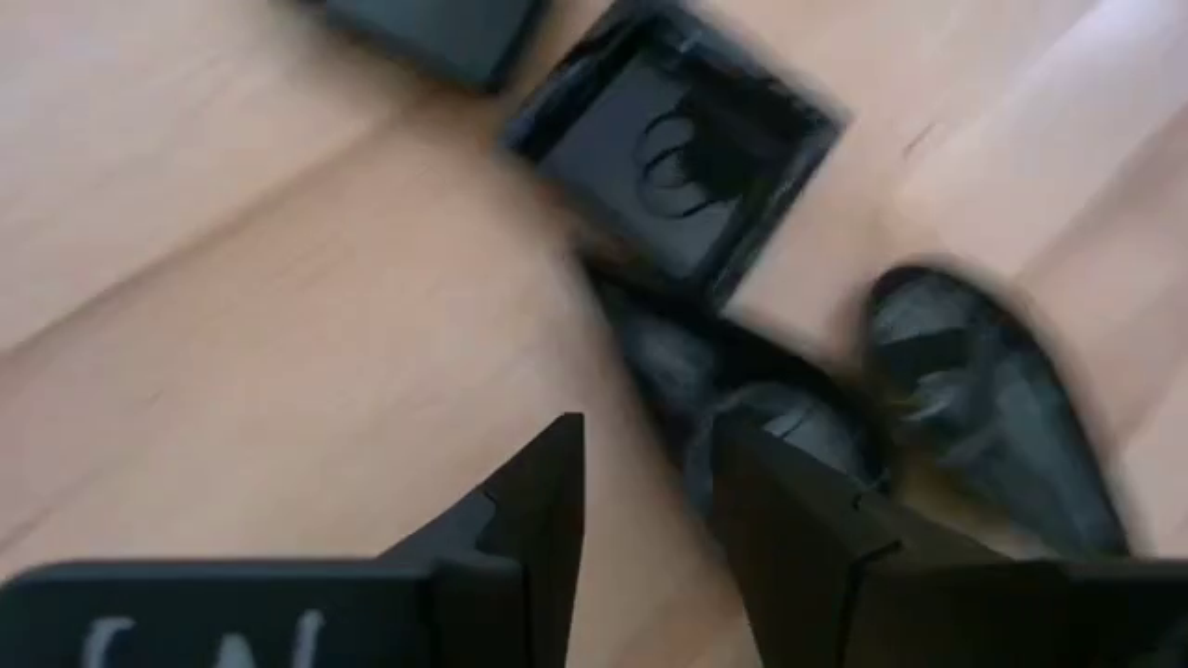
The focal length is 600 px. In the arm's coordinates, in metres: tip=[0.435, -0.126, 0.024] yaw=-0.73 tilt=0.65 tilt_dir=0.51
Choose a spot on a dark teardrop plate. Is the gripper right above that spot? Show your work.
Dark teardrop plate: pixel (743, 398)
Where the gripper would land: (619, 453)
Error right in the image ≈ 0.023 m
Error up in the image ≈ 0.011 m
Image right, in the arm's axes = (cos(yaw), sin(yaw)) = (cos(-0.73), sin(-0.73)) = (0.745, -0.667)
Image up, in the arm's axes = (-sin(yaw), cos(yaw)) = (0.667, 0.745)
Move = error right × image right + error up × image up = 0.023 × (0.745, -0.667) + 0.011 × (0.667, 0.745) = (0.024, -0.007) m
Target = tip + move = (0.435, -0.126) + (0.024, -0.007) = (0.459, -0.133) m
Distance to move = √(0.024² + (-0.007)²) = 0.025 m
Lined up (within 0.02 m)? 0.025 ≥ 0.02, so no
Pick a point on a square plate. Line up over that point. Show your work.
Square plate: pixel (669, 149)
Where the gripper would land: (619, 453)
Error right in the image ≈ 0.010 m
Error up in the image ≈ 0.070 m
Image right, in the arm's axes = (cos(yaw), sin(yaw)) = (cos(-0.73), sin(-0.73)) = (0.745, -0.667)
Image up, in the arm's axes = (-sin(yaw), cos(yaw)) = (0.667, 0.745)
Move = error right × image right + error up × image up = 0.010 × (0.745, -0.667) + 0.070 × (0.667, 0.745) = (0.054, 0.045) m
Target = tip + move = (0.435, -0.126) + (0.054, 0.045) = (0.489, -0.081) m
Distance to move = √(0.054² + 0.045²) = 0.070 m
Lined up to begin with (within 0.02 m)? 0.070 ≥ 0.02, so no
